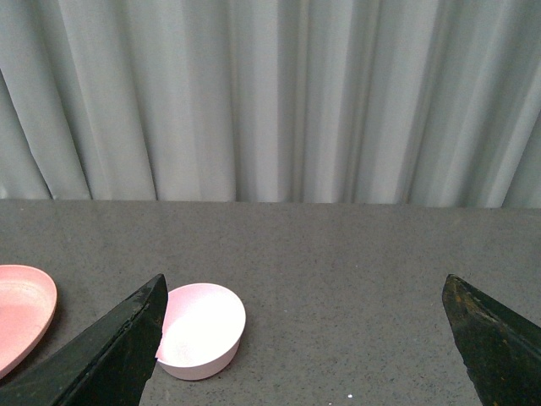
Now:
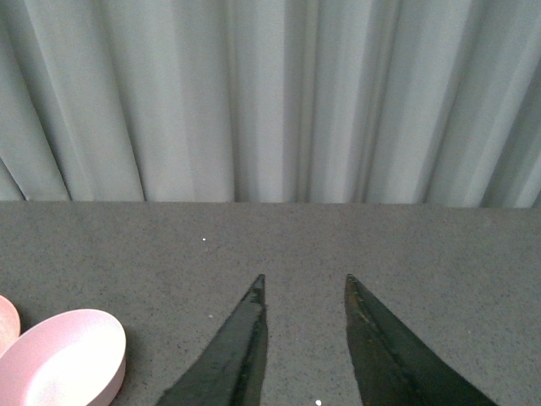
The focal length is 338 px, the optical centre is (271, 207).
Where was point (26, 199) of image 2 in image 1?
[53, 198]
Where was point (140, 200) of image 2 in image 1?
[153, 199]
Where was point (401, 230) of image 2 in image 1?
[382, 225]
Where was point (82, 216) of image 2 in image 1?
[102, 211]
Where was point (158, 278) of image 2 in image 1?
[169, 261]
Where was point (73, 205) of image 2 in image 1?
[94, 203]
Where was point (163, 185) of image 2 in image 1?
[173, 186]
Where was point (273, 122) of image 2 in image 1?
[269, 130]
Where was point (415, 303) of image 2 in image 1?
[387, 282]
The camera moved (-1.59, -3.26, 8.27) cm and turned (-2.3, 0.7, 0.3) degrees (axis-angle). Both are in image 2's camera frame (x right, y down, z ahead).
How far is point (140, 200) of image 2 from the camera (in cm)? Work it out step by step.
Match in image 1: (153, 199)
Lens distortion: small
Without the rotation = (153, 199) rotated by (2.3, -0.7, -0.3) degrees = (148, 186)
Shift in y = 186 - 200 = -14 px
Pixels from centre = 186 - 207 = -21 px
Depth = (focal length × move down - pixels from centre × move ahead) / shift = (338 × (-3.26) - (-21) × 8.27) / (-14) = (-1101.88 - (-173.67)) / (-14) = -928.21 / (-14) = 66.3 cm
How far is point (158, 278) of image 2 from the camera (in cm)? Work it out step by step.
Match in image 1: (169, 261)
Lens distortion: small
Without the rotation = (169, 261) rotated by (2.3, -0.7, -0.3) degrees = (165, 248)
Shift in y = 248 - 278 = -30 px
Pixels from centre = 248 - 207 = 41 px
Depth = (focal length × move down - pixels from centre × move ahead) / shift = (338 × (-3.26) - 41 × 8.27) / (-30) = (-1101.88 - 339.07) / (-30) = -1440.95 / (-30) = 48.0 cm
